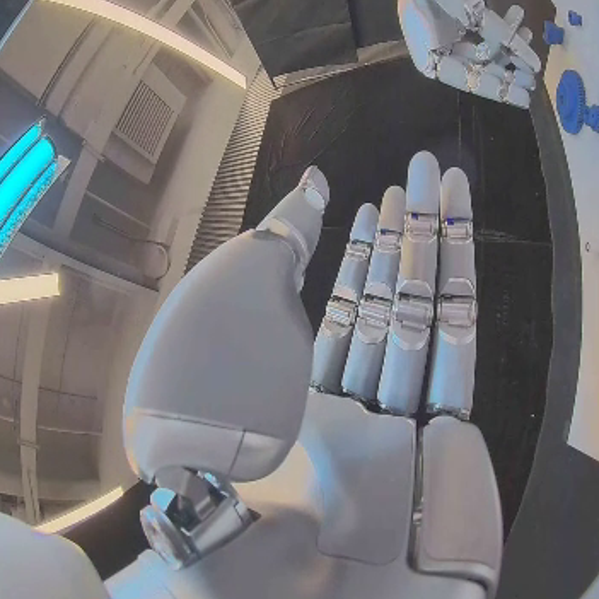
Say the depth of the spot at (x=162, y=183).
1.90 m

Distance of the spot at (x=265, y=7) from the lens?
0.81 m

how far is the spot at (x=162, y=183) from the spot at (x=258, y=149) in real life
1.20 m

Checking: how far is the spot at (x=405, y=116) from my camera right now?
0.76 m

